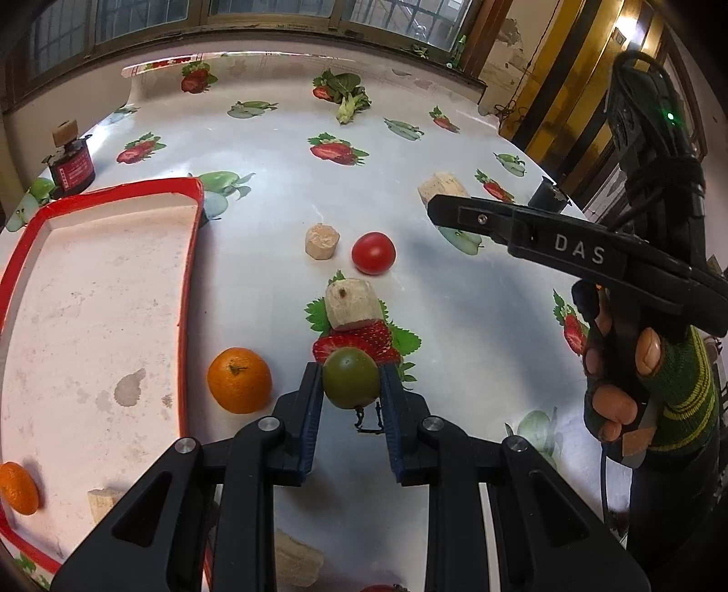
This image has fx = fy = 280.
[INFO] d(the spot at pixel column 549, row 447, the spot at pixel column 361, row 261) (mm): 226
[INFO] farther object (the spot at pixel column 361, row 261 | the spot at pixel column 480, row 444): spot at pixel column 361, row 261
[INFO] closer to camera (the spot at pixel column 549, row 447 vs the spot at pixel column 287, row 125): spot at pixel column 549, row 447
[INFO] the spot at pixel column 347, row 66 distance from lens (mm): 415
